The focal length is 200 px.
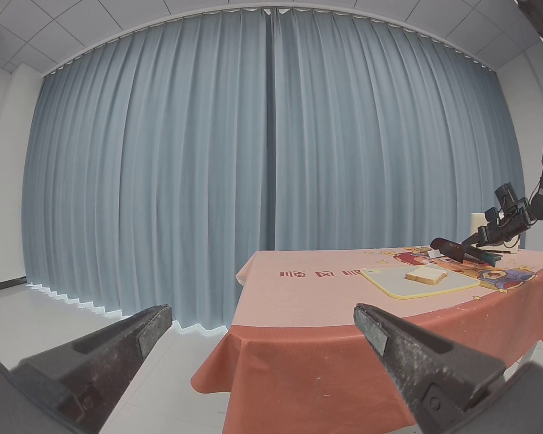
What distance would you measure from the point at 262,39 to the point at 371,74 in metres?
0.942

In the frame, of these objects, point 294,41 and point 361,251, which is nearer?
point 361,251

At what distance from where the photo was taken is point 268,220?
130.7 cm

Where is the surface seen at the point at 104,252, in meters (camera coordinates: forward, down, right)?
(1.281, 0.311, -1.389)

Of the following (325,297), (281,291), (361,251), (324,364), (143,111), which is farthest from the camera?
(143,111)

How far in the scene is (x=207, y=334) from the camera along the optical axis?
4.285 feet

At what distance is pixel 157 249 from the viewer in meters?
1.289

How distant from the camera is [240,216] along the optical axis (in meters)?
1.284

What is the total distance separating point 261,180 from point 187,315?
117.4 centimetres

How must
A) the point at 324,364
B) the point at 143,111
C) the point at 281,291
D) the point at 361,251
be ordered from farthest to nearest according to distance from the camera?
the point at 143,111
the point at 361,251
the point at 281,291
the point at 324,364

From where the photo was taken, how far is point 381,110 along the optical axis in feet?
4.252

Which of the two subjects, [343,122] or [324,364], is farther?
[343,122]

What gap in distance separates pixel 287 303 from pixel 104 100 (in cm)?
218.4

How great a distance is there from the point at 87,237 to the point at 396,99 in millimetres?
2875

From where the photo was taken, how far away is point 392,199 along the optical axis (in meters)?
1.326

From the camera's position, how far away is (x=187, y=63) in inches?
49.75

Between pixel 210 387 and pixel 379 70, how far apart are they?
2.098 meters

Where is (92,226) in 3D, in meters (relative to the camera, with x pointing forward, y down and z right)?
(1.266, 0.094, -1.513)

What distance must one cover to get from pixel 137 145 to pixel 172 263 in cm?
97.1

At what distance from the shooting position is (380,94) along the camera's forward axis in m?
1.299

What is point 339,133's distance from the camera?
1.292 m

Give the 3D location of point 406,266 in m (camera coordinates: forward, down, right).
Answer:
(0.516, 0.149, 0.407)

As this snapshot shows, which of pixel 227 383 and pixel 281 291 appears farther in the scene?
pixel 281 291
